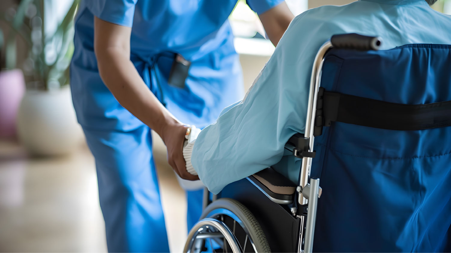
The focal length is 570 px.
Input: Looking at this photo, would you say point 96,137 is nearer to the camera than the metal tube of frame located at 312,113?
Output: Nope.
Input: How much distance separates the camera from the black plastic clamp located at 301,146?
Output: Around 138 centimeters.
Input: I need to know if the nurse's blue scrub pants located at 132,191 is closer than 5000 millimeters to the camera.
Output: Yep.
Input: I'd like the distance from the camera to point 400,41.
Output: Around 137 centimeters.
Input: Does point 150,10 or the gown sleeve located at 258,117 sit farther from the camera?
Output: Point 150,10.
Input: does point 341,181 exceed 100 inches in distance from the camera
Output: Nope.
